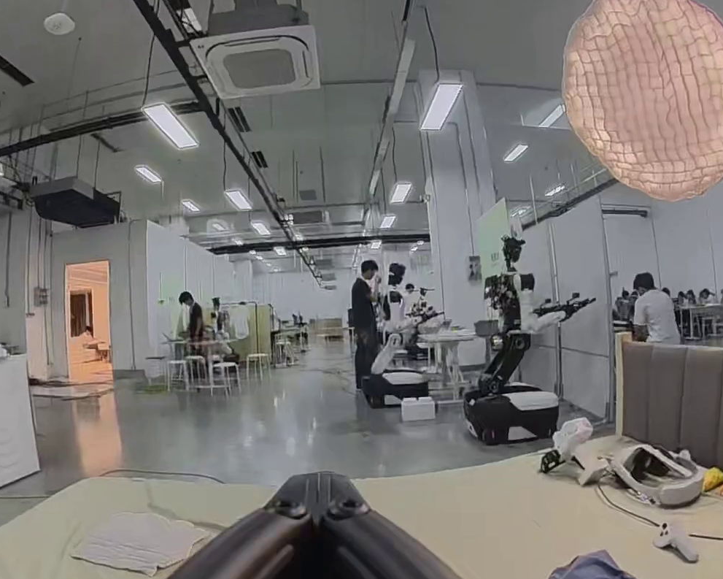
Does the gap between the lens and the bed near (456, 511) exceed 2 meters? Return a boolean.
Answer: false
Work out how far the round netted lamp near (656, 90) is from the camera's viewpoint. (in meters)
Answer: 1.16
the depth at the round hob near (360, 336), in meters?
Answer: no round hob in view
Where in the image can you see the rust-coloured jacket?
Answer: not found
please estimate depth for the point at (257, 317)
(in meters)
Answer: 7.53
